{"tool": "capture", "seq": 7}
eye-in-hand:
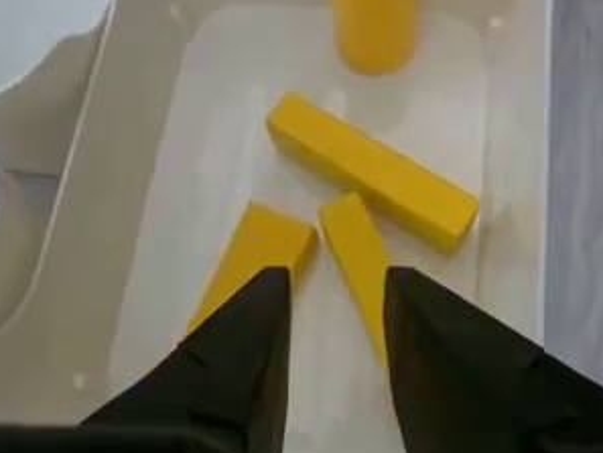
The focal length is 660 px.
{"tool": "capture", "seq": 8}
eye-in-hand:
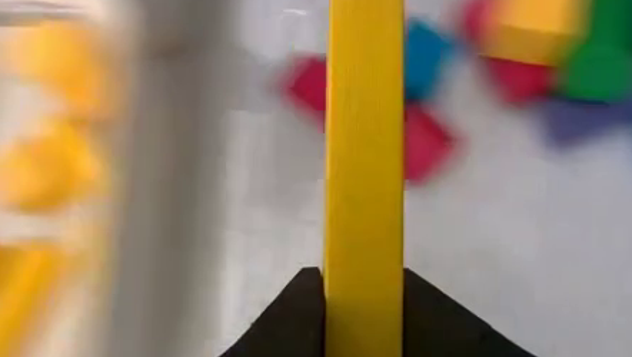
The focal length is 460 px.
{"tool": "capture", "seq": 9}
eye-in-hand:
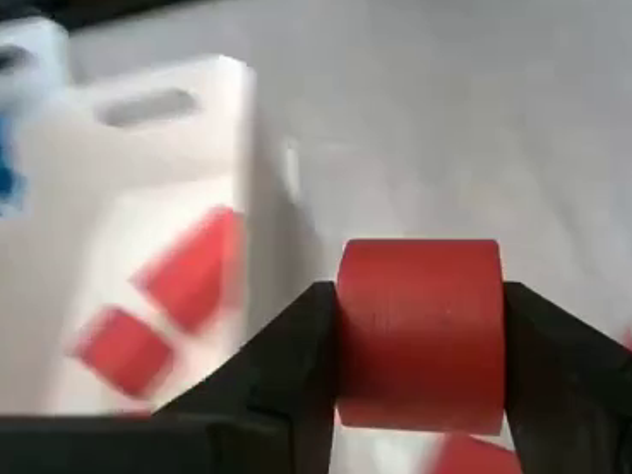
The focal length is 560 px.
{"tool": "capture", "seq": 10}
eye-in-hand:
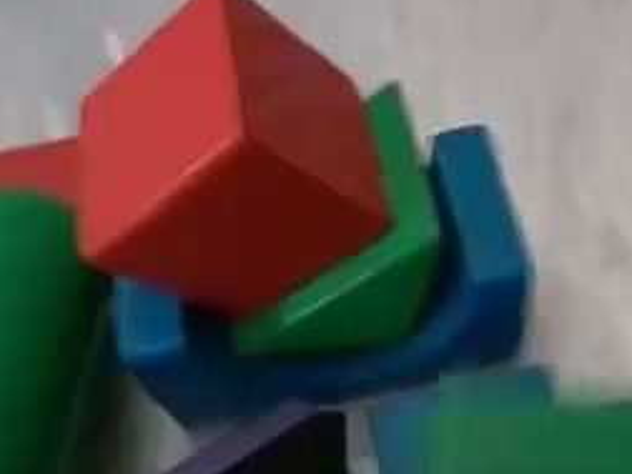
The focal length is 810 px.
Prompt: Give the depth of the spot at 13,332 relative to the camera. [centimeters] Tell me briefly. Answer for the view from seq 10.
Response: Depth: 11.6 centimeters.

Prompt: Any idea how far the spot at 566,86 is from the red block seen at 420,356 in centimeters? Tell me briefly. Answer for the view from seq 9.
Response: Just about 30.1 centimeters.

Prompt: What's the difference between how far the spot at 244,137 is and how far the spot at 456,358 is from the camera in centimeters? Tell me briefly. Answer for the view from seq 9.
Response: Just about 16.3 centimeters.

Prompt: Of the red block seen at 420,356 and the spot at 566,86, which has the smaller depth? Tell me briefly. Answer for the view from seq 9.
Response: The closer one is the red block seen at 420,356.

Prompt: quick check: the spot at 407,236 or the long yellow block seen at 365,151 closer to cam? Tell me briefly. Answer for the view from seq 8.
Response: The long yellow block seen at 365,151, it seems.

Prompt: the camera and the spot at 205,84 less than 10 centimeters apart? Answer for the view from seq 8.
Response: no

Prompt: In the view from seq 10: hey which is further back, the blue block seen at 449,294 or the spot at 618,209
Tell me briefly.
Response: Probably the spot at 618,209.

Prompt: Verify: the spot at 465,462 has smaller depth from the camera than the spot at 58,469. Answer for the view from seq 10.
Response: yes

